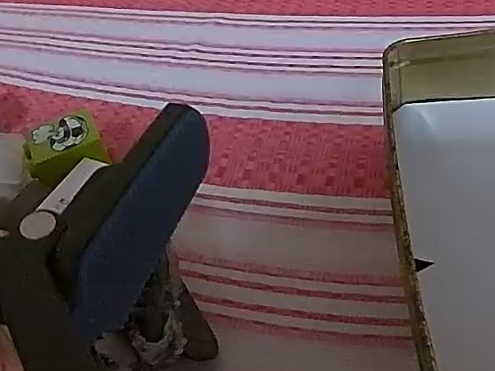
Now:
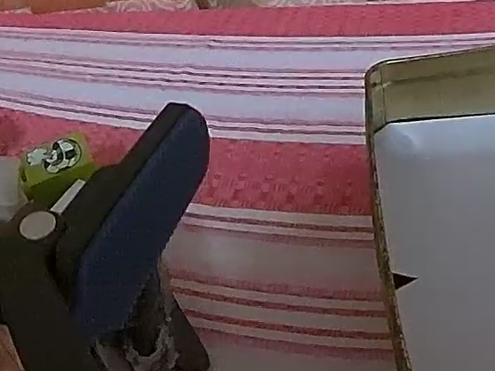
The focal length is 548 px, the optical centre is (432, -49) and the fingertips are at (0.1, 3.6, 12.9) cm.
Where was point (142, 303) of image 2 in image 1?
[149, 289]
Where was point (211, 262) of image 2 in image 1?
[221, 244]
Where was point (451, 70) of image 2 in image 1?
[469, 51]
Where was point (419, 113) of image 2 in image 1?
[436, 94]
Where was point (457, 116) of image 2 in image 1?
[474, 98]
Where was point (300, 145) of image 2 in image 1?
[312, 125]
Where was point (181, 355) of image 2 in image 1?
[189, 341]
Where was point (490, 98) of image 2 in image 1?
out of view
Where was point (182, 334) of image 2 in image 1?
[190, 319]
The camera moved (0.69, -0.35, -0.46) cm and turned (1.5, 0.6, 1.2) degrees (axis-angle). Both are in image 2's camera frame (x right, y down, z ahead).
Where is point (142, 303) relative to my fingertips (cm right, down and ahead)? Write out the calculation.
Match in image 1: (149, 289)
Lens distortion: too large to triangulate
Depth by eye: about 12.6 cm
Right of the camera: about -9.0 cm
Down from the camera: about 10.9 cm
From the fingertips = (right, down, depth) - fingertips = (-9.0, 10.9, 12.6) - (0.1, 3.6, 12.9) = (-9.1, 7.3, -0.3) cm
Would closing now pinch that exact spot? no
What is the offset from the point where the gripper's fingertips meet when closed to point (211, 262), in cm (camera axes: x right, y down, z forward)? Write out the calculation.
Match in image 1: (221, 244)
Lens distortion: too large to triangulate
Depth by eye: about 19.7 cm
Right of the camera: about -9.6 cm
Down from the camera: about 13.5 cm
From the fingertips = (right, down, depth) - fingertips = (-9.6, 13.5, 19.7) - (0.1, 3.6, 12.9) = (-9.7, 9.9, 6.8) cm
Would closing now pinch that exact spot? no
